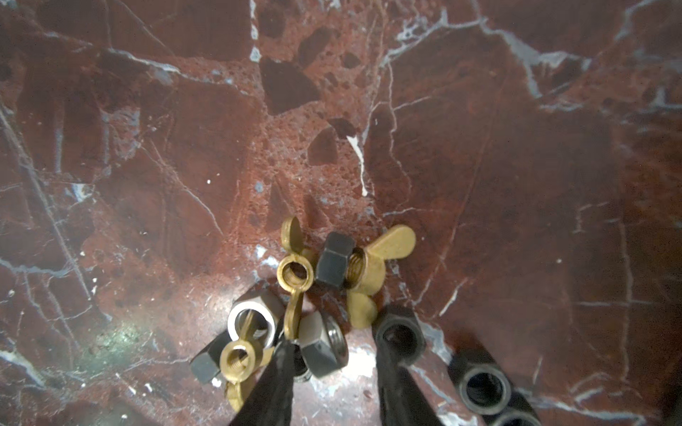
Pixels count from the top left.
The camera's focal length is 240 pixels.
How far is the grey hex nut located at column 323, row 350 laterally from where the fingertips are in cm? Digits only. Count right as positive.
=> -0.5
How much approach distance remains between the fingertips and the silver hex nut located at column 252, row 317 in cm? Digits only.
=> 1.7
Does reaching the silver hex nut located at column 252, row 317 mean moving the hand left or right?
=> left
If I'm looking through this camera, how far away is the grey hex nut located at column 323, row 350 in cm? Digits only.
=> 9.7
